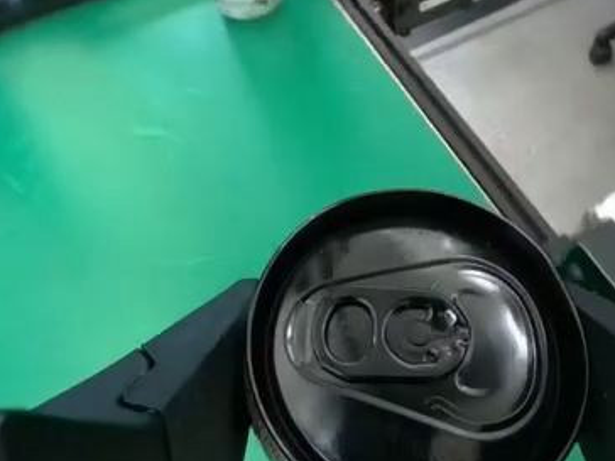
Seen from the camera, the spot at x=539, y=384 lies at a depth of 8.3 cm.
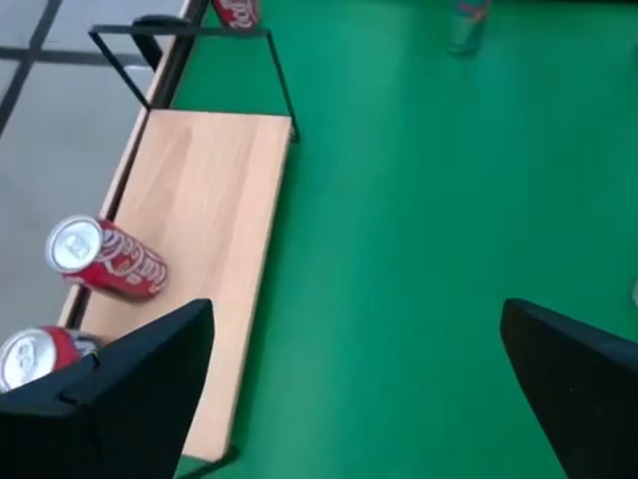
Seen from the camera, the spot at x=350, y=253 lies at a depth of 51.5 cm.
